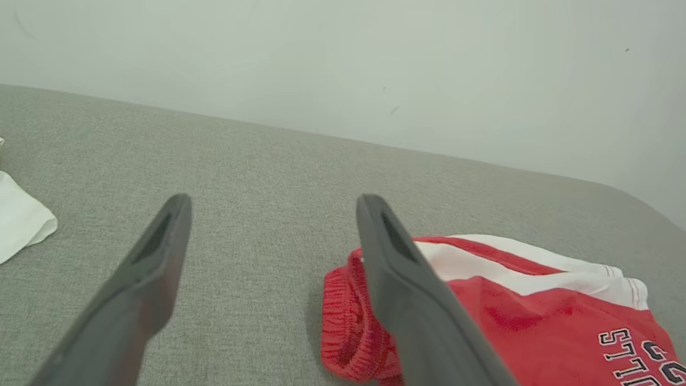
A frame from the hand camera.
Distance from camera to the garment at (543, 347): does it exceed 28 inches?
no
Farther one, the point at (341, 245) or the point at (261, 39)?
The point at (261, 39), by depth.
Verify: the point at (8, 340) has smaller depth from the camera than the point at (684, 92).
yes
